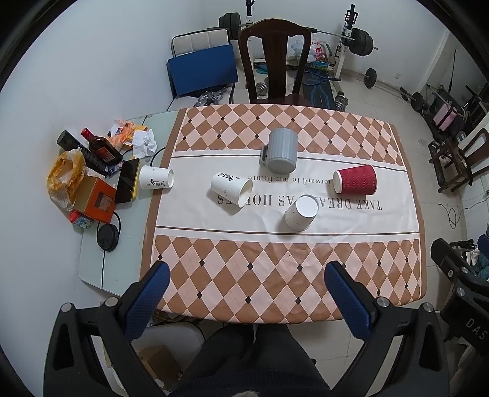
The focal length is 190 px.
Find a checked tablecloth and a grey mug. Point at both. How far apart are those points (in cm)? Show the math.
Checked tablecloth: at (275, 274), depth ≈ 42.4 cm
Grey mug: at (280, 150), depth ≈ 44.7 cm
Offset in the image plane ≈ 30.5 cm
Depth offset = 44.7 − 42.4 = 2.3 cm
Straight-line distance = √(offset in the image plane² + depth offset²) = √(30.5² + 2.3²) = 30.6 cm
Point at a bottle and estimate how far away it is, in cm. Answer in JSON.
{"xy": [101, 146], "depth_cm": 46.8}
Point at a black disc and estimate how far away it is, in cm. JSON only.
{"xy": [108, 236], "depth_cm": 45.6}
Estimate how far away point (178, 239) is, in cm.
46.6
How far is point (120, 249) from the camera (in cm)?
46.3
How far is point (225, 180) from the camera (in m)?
0.45
